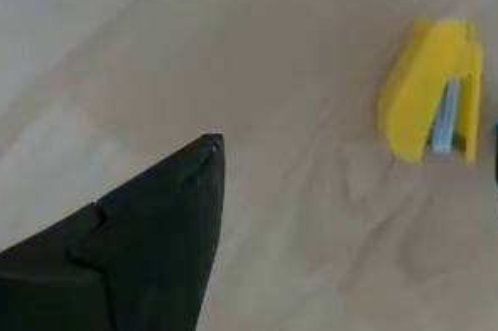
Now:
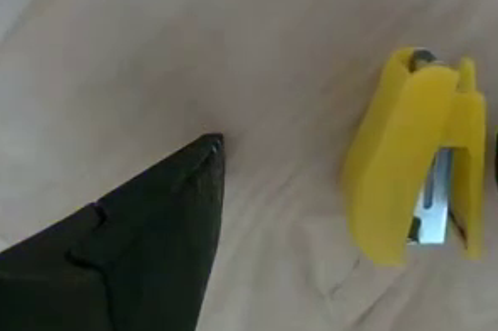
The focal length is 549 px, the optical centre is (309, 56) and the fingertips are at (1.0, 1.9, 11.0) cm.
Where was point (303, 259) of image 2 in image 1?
[342, 174]
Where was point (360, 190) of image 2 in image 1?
[392, 106]
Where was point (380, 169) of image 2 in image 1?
[410, 89]
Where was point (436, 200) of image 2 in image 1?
[446, 115]
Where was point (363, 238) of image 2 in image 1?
[394, 140]
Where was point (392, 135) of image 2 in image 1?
[419, 65]
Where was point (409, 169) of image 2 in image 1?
[428, 94]
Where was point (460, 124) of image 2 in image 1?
[465, 62]
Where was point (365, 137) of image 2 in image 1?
[398, 72]
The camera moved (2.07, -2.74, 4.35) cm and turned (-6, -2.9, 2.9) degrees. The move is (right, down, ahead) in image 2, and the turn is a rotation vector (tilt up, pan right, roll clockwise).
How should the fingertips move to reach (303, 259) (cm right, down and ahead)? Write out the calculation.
In image 1: (342, 174)
Lens distortion: small
With the camera's turn undone = (342, 174) rotated by (6, 2.9, -2.9) degrees = (374, 113)
Shift in y = 113 - 259 = -146 px
Pixels from centre = 113 - 56 = 57 px
Depth = (focal length · move down - pixels from centre · move ahead) / shift = (549 · (-2.74) - 57 · 4.35) / (-146) = (-1504.26 - 247.95) / (-146) = -1752.21 / (-146) = 12.0 cm
Right of the camera = (x - centre x) · depth / focal length = (303 - 309) · 12.0 / 549 = -0.1 cm
Down from the camera = (y - centre y) · depth / focal length = (259 - 56) · 12.0 / 549 = 4.4 cm
From the fingertips = (right, down, depth) - fingertips = (-0.1, 4.4, 12.0) - (1.0, 1.9, 11.0) = (-1.1, 2.5, 1.0) cm
Between the fingers? no
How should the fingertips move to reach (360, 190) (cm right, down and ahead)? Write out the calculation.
In image 1: (392, 106)
Lens distortion: small
With the camera's turn undone = (392, 106) rotated by (6, 2.9, -2.9) degrees = (421, 44)
Shift in y = 44 - 190 = -146 px
Pixels from centre = 44 - 56 = -12 px
Depth = (focal length · move down - pixels from centre · move ahead) / shift = (549 · (-2.74) - (-12) · 4.35) / (-146) = (-1504.26 - (-52.2)) / (-146) = -1452.06 / (-146) = 9.9 cm
Right of the camera = (x - centre x) · depth / focal length = (360 - 309) · 9.9 / 549 = 0.9 cm
Down from the camera = (y - centre y) · depth / focal length = (190 - 56) · 9.9 / 549 = 2.4 cm
From the fingertips = (right, down, depth) - fingertips = (0.9, 2.4, 9.9) - (1.0, 1.9, 11.0) = (-0.1, 0.5, -1.1) cm
Between the fingers? yes
